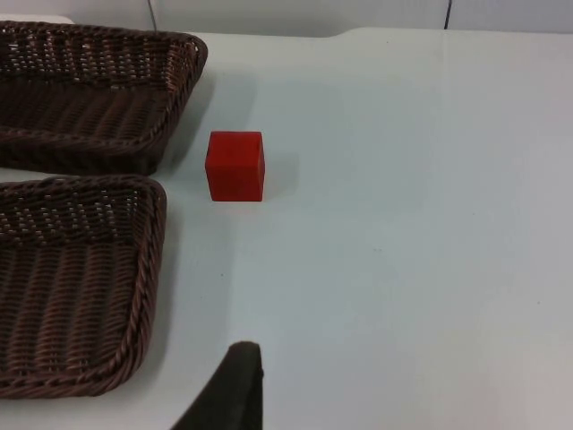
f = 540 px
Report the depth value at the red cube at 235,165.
496 mm.

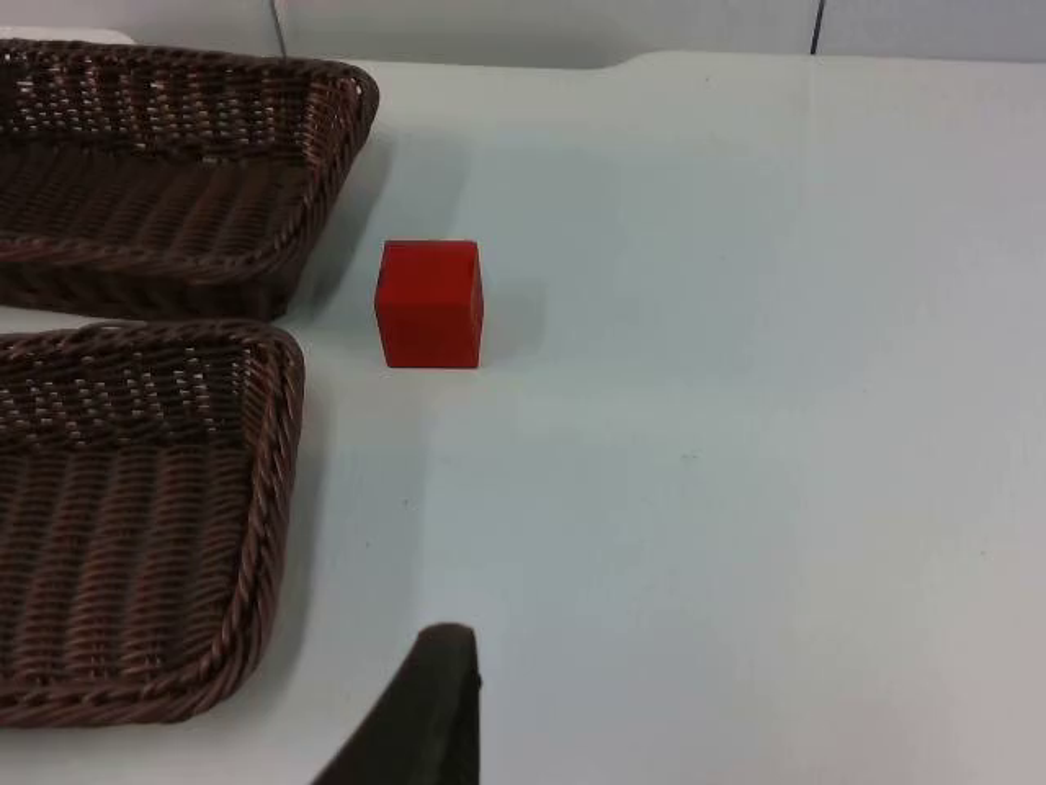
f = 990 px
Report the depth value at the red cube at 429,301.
496 mm.

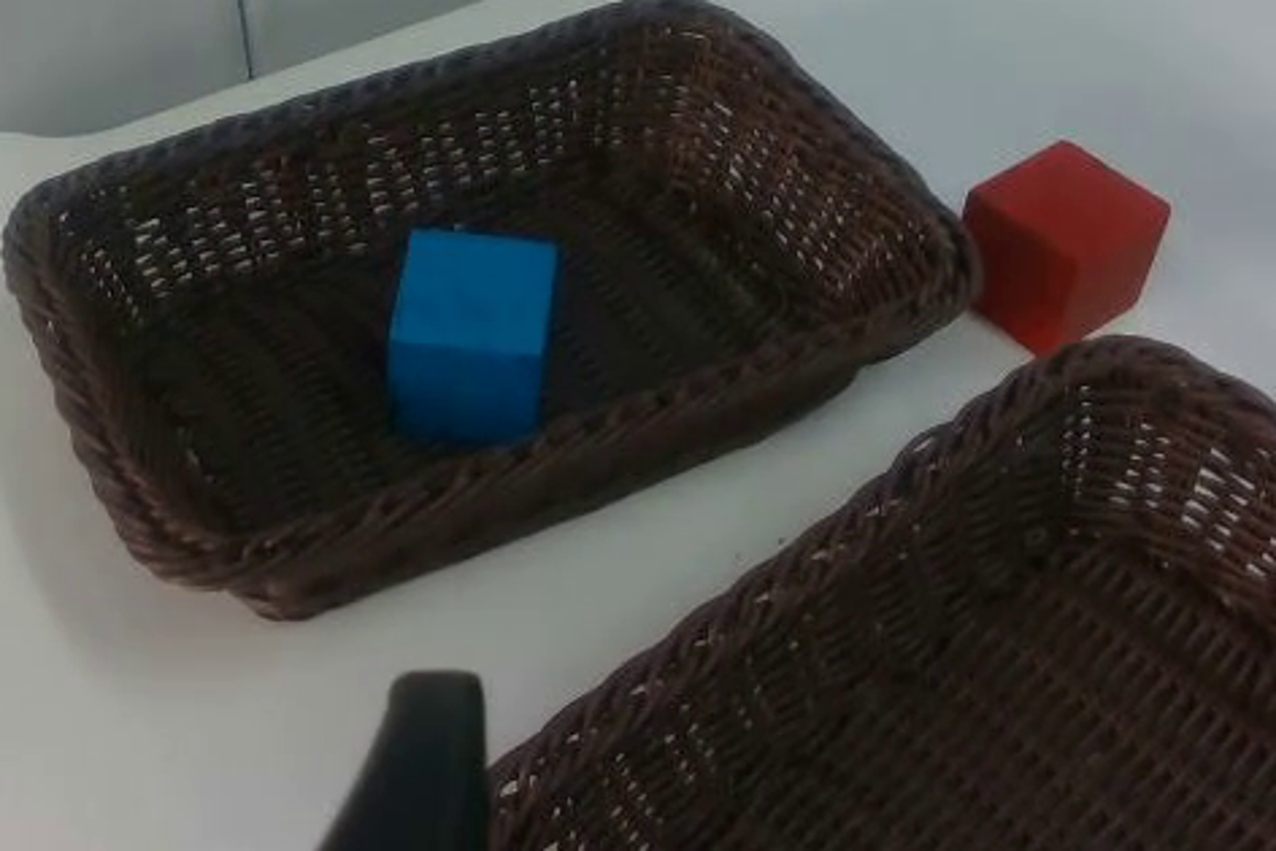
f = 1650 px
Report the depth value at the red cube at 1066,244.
570 mm.

